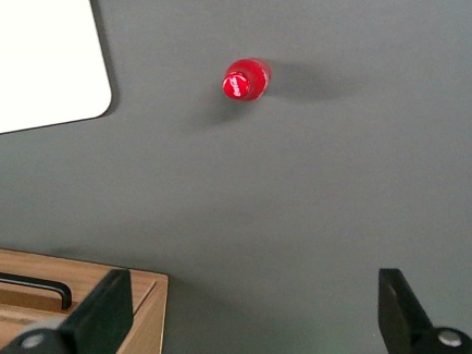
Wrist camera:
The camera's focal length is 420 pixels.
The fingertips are 0.47 metres off the table.
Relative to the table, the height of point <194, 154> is 0.00 metres.
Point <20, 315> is 0.16 metres above the table.
